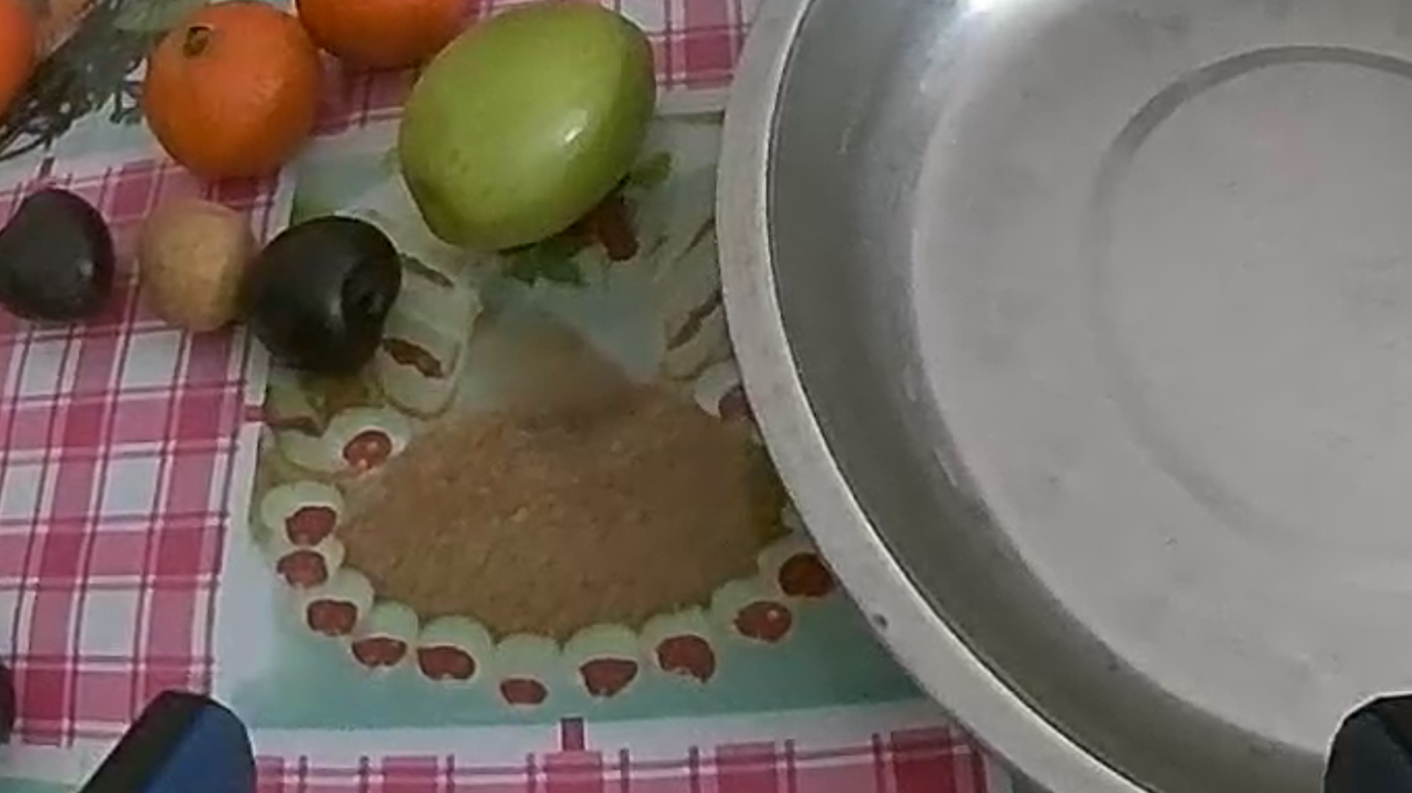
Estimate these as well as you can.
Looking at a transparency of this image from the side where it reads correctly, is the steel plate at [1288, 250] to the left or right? Right.
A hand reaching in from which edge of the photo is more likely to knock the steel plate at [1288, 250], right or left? Right.
